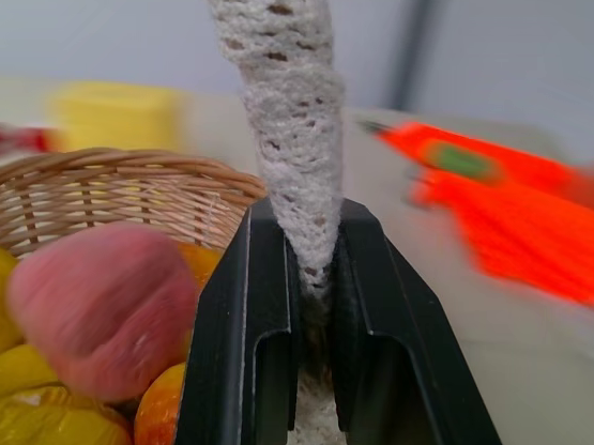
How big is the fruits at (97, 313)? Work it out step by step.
True size ≈ 6.4 cm
Edges: (45, 358), (178, 246)
Apparent size = √((178 − 45)² + (358 − 246)²) = 174 px
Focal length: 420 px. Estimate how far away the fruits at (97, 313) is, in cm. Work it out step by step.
Distance = focal length × true size ÷ apparent size = 420 × 6.4 ÷ 174 = 15.4 cm
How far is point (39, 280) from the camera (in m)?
0.15
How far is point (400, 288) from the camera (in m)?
0.06
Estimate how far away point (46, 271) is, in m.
0.15
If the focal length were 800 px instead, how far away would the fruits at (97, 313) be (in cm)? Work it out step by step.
Distance = focal length × true size ÷ apparent size = 800 × 6.4 ÷ 174 = 29.4 cm
